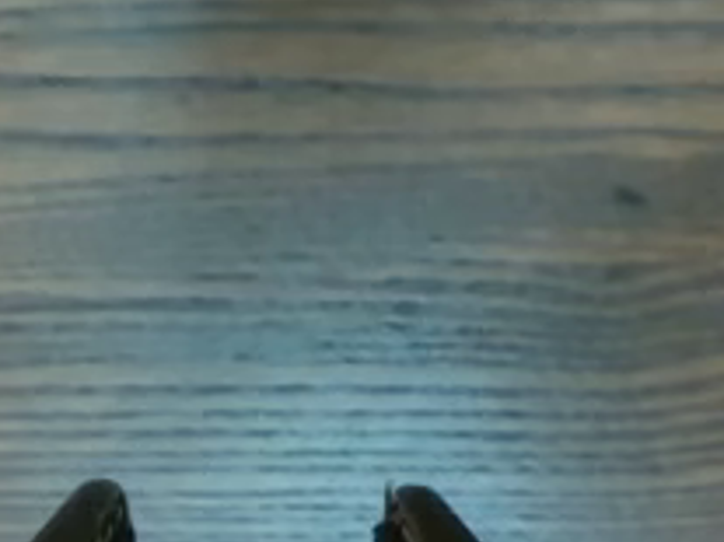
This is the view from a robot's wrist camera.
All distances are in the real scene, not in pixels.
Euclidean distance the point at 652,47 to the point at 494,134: 2.7 centimetres
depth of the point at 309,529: 21.0 centimetres
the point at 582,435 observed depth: 20.2 centimetres
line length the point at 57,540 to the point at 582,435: 13.3 centimetres
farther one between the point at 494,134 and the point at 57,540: the point at 494,134
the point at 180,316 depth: 19.3 centimetres
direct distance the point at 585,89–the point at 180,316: 7.6 centimetres
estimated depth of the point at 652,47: 17.5 centimetres
